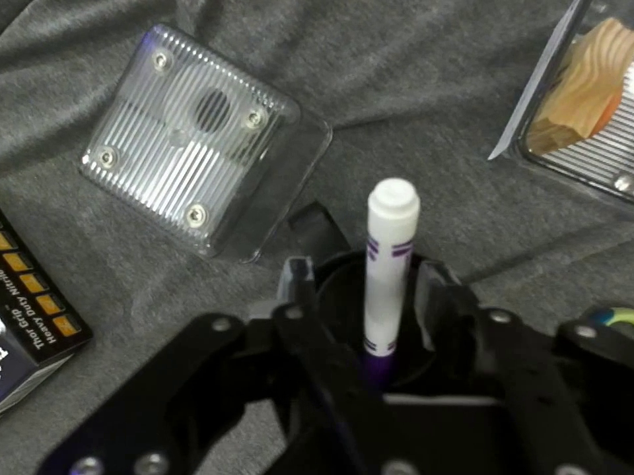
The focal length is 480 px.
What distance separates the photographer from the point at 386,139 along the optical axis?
288mm

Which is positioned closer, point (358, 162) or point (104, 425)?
point (104, 425)

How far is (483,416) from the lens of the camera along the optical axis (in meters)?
0.095

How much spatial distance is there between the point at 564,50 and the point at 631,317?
0.485ft

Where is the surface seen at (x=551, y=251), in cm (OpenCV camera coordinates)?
(13.1, 0.8, 28.1)

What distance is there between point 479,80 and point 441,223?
3.27 inches

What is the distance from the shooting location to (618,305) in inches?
11.10

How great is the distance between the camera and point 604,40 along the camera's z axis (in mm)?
221

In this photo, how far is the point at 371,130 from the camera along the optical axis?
28.9 cm

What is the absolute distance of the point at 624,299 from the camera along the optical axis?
0.281 meters

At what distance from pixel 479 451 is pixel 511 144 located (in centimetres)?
18.7

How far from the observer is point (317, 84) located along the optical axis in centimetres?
29.0

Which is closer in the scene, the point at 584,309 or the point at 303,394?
the point at 303,394

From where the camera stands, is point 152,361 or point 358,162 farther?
point 358,162

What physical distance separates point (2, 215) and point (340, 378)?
308mm

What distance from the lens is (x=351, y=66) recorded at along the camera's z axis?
28.8 cm

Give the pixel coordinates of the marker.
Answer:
(391, 264)

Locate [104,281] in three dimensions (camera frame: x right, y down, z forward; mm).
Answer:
(-139, 29, 308)
